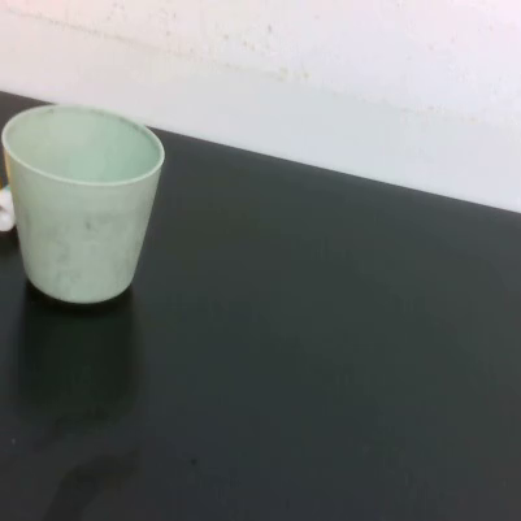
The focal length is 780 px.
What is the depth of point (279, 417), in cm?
41.6
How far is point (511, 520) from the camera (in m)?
0.399
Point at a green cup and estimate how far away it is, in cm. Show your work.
Pixel: (82, 165)
Opposite edges: (47, 294), (91, 109)
Apparent size = sqrt((91 - 47)^2 + (294 - 109)^2) = 190 px
True size ≈ 10.7 cm
Depth = focal length * true size / apparent size = 780 * 10.7 / 190 = 43.9 cm
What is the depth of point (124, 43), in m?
0.600
